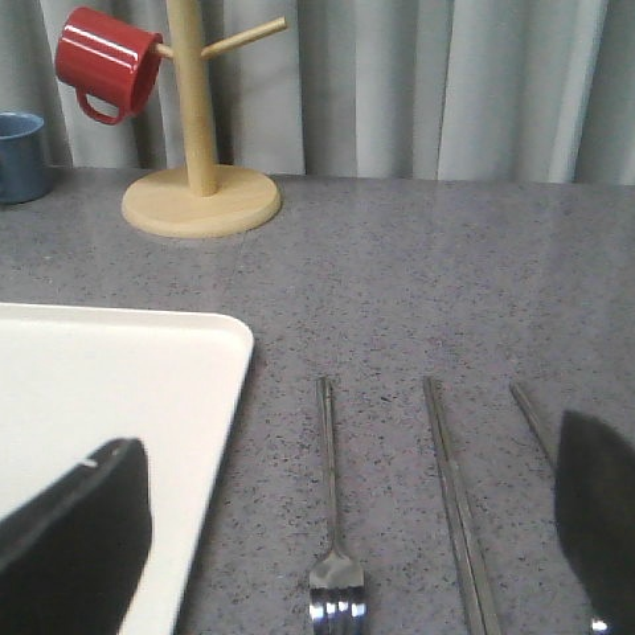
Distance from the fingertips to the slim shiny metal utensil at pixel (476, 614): 0.206 m.
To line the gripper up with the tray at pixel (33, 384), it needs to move 0.196 m left.
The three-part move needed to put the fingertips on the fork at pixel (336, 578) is 0.008 m left, 0.150 m down and 0.136 m forward.
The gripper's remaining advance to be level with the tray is 0.260 m.
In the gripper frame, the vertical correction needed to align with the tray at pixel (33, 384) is 0.117 m down.
